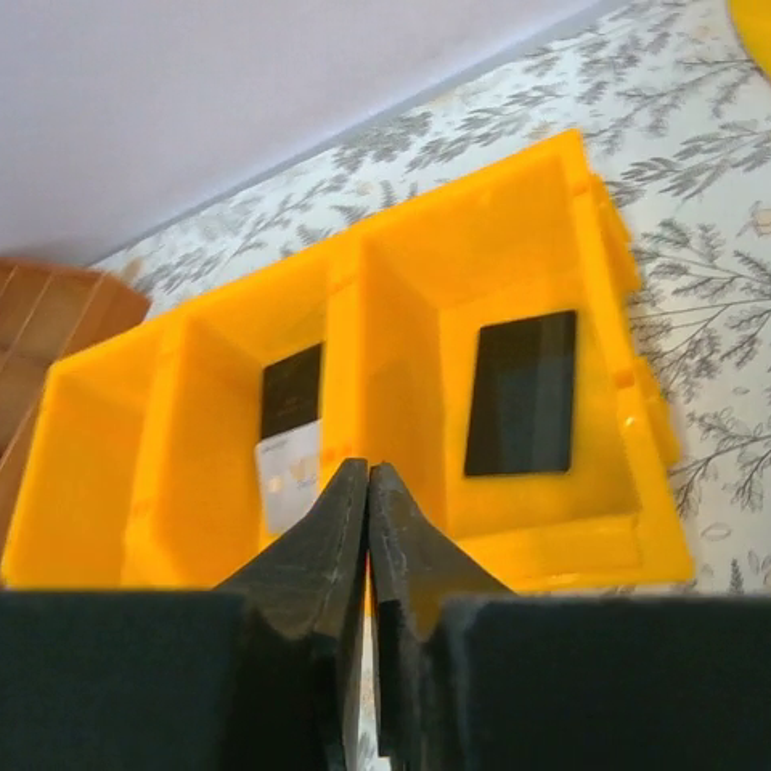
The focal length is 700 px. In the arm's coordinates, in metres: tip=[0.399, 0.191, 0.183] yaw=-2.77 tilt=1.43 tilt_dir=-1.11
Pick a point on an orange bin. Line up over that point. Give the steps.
Orange bin: pixel (498, 249)
Spot straight below the gripper: (613, 624)
Offset right in the image ~ -0.015 m
Offset up in the image ~ 0.176 m
Image right, in the arm's axes = (cos(yaw), sin(yaw)) = (cos(-2.77), sin(-2.77)) = (-0.932, -0.363)
Image up, in the arm's axes = (-sin(yaw), cos(yaw)) = (0.363, -0.932)
Move = offset right * image right + offset up * image up = -0.015 * (-0.932, -0.363) + 0.176 * (0.363, -0.932) = (0.078, -0.159) m
Target = tip + move = (0.399, 0.191) + (0.078, -0.159) = (0.477, 0.032) m
Distance to move = sqrt(0.078**2 + (-0.159)**2) = 0.177 m
Lined up already (within 0.02 m)? 0.177 >= 0.02, so no
